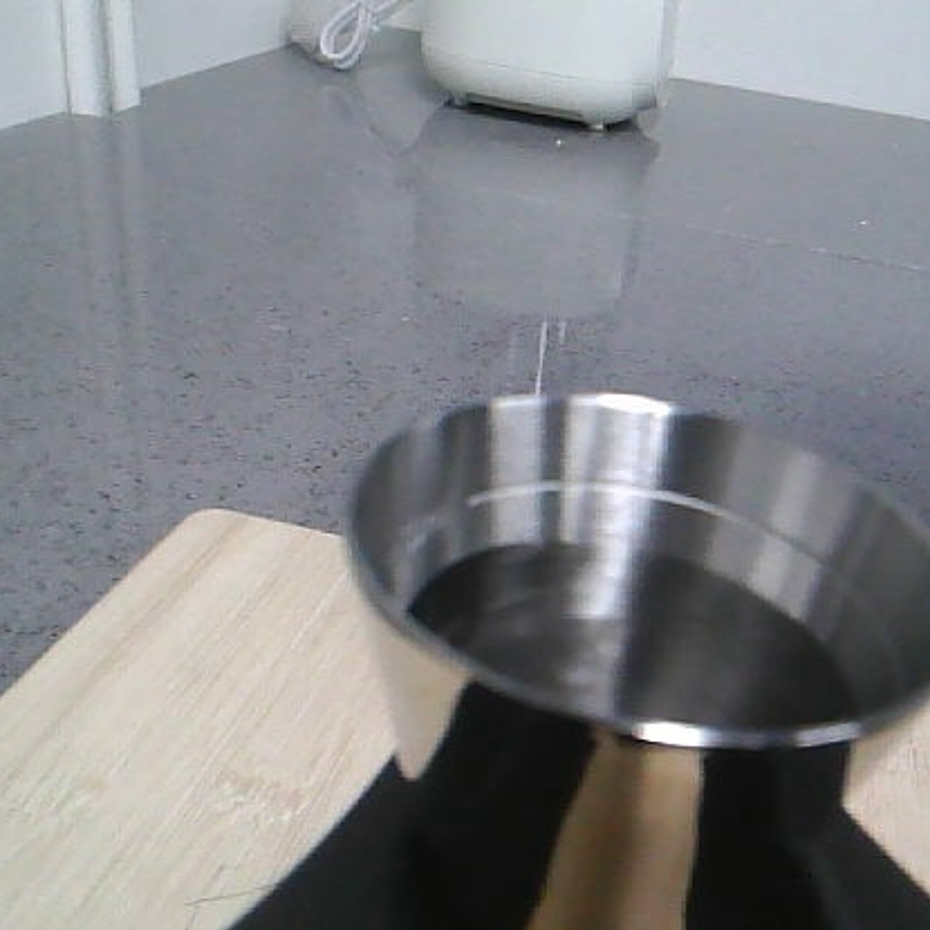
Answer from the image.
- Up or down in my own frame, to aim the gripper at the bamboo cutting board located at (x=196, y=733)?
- Down.
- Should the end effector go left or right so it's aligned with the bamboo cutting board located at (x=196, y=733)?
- Left.
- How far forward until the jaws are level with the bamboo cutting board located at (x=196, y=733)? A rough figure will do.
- 12 cm.
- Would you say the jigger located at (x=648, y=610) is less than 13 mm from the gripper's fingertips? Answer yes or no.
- No.
